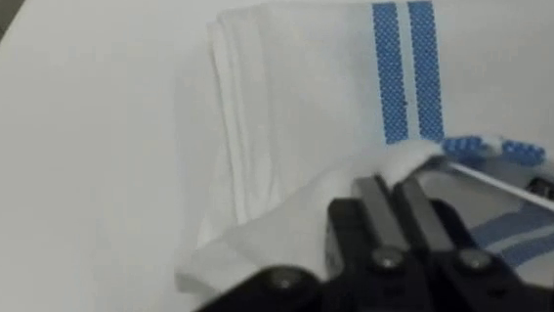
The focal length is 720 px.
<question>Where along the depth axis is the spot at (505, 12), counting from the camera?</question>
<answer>The spot at (505, 12) appears at a camera distance of 293 mm.</answer>
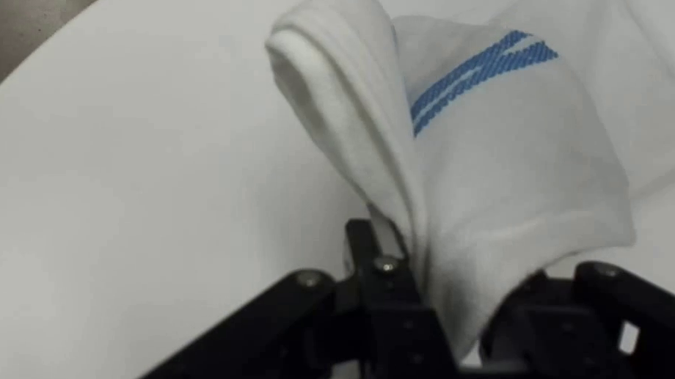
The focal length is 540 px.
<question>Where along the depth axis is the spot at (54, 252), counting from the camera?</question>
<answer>The spot at (54, 252) appears at a camera distance of 350 mm.</answer>
